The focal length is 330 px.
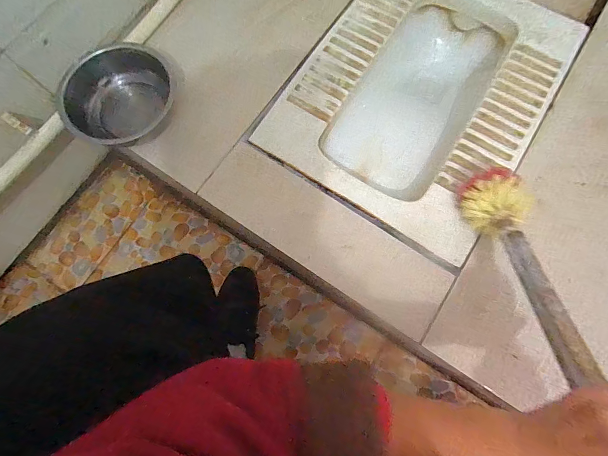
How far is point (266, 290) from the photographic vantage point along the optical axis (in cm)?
69.6

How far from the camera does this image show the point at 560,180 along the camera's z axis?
550mm

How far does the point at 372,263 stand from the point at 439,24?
22.72 inches

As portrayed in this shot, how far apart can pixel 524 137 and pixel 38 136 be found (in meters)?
0.824

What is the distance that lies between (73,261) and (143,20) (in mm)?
520

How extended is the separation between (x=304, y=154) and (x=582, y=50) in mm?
561

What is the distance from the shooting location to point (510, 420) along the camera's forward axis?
0.974 ft

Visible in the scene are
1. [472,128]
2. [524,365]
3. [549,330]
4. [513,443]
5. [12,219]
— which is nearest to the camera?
[513,443]

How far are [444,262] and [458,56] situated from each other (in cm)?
52.5

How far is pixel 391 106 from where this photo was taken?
673 millimetres

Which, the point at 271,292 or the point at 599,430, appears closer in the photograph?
the point at 599,430

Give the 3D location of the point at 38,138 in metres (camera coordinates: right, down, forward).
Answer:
(-0.450, -0.152, 0.538)

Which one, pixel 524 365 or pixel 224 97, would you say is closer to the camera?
pixel 524 365

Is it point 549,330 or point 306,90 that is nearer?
point 549,330

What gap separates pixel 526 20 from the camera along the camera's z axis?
0.627 meters

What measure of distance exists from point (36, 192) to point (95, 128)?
0.216 metres

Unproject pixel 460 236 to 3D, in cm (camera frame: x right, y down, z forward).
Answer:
(24.5, 1.2, 52.5)

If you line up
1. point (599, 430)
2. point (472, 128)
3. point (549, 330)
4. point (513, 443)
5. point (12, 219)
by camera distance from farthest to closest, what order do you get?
1. point (12, 219)
2. point (472, 128)
3. point (549, 330)
4. point (513, 443)
5. point (599, 430)

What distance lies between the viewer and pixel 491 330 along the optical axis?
49.9 centimetres

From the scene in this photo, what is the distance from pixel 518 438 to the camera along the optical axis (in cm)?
28.8

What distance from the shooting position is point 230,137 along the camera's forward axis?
0.602 metres

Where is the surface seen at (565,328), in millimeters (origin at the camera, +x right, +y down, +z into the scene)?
(254, 97, 331)

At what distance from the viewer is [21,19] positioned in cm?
47.2
